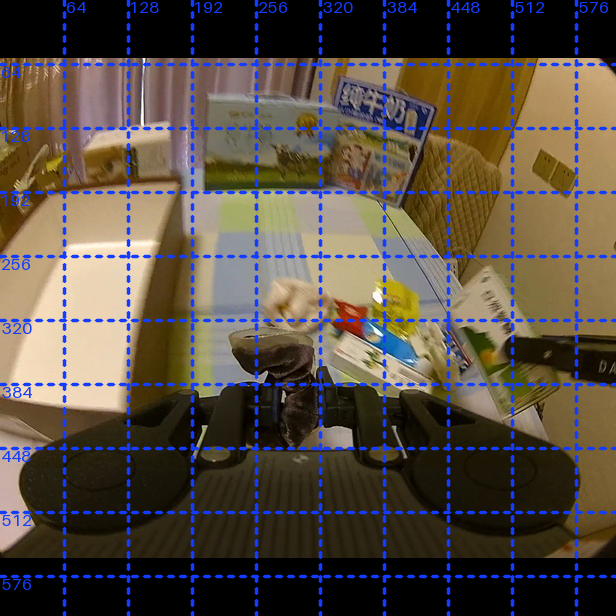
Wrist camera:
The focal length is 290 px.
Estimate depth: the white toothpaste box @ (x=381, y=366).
~0.314 m.

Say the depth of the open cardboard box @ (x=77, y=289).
~0.327 m.

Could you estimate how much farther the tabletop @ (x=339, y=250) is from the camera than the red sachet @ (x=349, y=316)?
~0.147 m.

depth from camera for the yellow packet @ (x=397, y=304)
~0.389 m.

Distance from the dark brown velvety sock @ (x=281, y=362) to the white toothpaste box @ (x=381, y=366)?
~0.224 m.

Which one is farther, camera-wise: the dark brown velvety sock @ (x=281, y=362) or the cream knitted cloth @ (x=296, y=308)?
The cream knitted cloth.

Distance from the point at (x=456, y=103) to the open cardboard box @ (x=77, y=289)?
~0.990 m.

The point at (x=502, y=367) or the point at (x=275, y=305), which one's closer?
The point at (x=502, y=367).

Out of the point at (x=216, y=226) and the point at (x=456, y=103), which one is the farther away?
The point at (x=456, y=103).

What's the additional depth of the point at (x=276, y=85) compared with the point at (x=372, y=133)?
~0.546 m.

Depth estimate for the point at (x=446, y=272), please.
~0.519 m.

